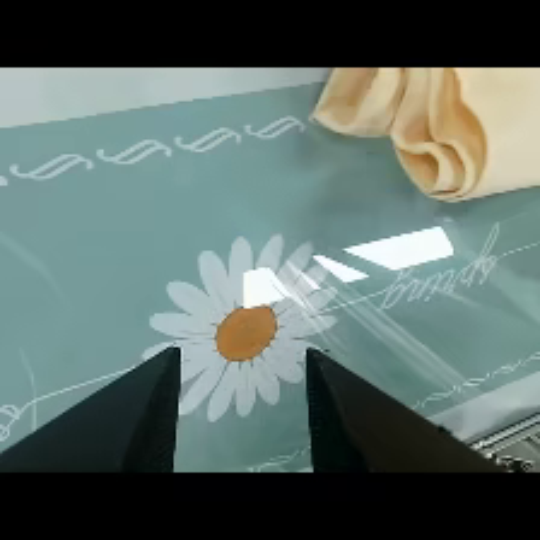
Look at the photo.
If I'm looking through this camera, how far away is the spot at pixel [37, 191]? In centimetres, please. I'd estimate 24.0 cm.
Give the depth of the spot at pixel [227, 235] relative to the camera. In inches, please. About 11.4 in from the camera.
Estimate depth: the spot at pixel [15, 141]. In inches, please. About 9.0 in.
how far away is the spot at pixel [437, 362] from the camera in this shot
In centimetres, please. 41.8 cm from the camera.
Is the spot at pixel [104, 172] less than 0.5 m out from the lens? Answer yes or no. yes
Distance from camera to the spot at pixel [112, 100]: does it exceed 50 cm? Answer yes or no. no
